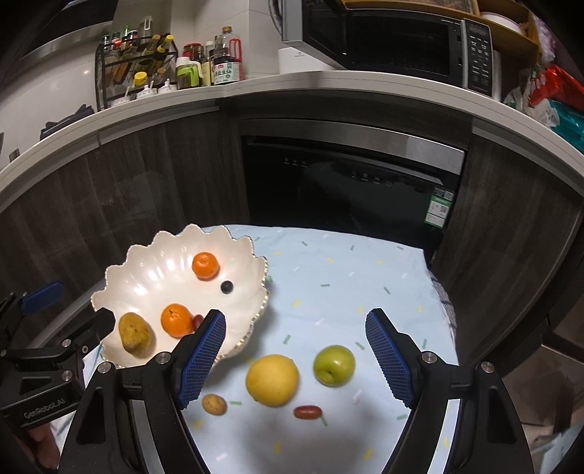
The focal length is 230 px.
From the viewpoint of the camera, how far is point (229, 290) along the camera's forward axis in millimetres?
335

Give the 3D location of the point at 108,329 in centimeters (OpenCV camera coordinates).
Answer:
(-12.9, 5.4, 10.9)

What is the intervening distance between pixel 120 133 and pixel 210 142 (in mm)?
275

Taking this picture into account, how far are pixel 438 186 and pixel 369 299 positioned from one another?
0.265 m

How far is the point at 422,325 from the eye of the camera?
27.6cm

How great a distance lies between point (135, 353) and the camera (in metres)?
0.214

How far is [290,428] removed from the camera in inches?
7.40

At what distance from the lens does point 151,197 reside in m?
0.484

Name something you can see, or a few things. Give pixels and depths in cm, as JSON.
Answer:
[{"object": "yellow fruit", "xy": [272, 379], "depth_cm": 19.6}, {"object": "bowl", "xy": [153, 269], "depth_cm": 34.3}, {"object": "small brown fruit", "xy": [214, 404], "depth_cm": 19.1}, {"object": "red oval fruit", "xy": [307, 412], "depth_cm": 19.4}, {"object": "green apple", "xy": [334, 365], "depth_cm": 21.3}]

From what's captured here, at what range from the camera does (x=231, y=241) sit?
365 millimetres

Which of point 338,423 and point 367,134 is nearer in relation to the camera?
point 338,423

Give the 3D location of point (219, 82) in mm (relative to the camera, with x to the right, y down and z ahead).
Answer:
(-244, -545, 545)

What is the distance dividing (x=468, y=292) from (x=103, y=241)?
90.0 cm

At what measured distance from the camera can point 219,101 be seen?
52.3cm

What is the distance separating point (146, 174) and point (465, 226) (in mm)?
737

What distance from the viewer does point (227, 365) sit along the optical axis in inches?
9.84

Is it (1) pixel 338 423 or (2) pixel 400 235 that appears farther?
(2) pixel 400 235

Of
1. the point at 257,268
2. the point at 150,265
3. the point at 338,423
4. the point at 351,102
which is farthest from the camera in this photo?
the point at 351,102
